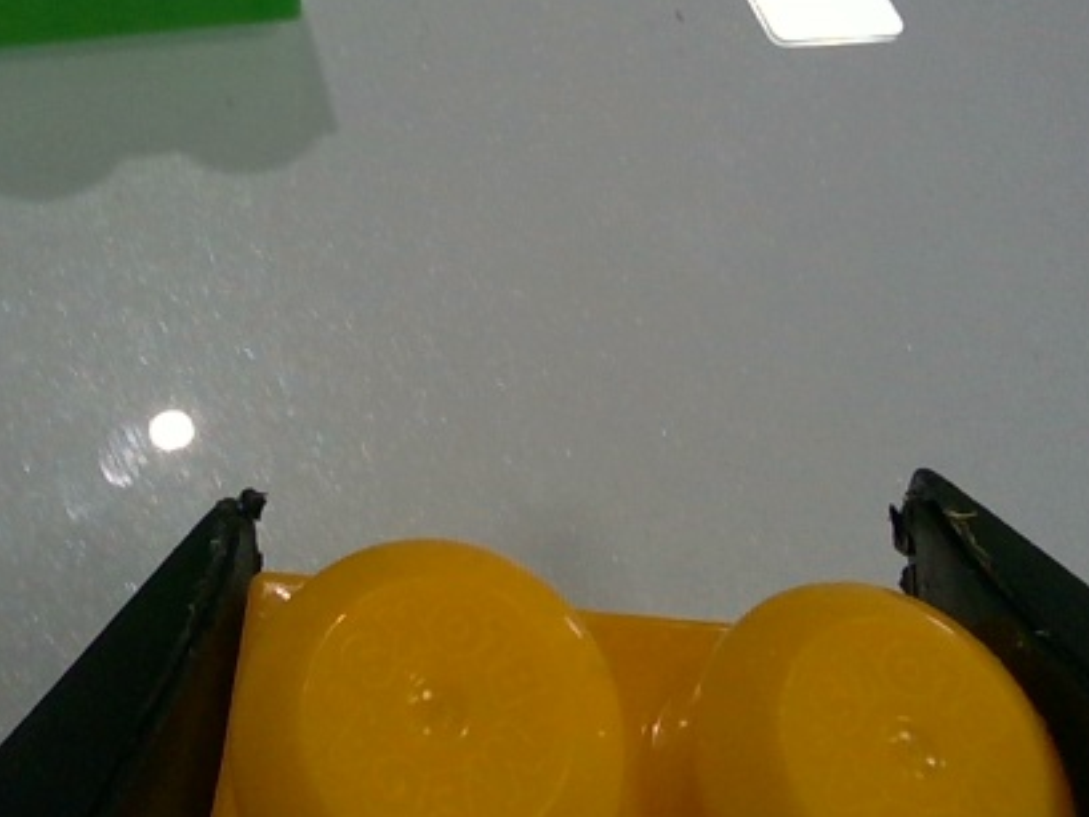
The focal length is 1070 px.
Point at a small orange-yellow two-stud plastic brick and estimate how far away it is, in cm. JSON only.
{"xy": [443, 727], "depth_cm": 6.7}
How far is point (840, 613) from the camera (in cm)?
7.6
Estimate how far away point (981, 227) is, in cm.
18.5
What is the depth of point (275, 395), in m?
0.149
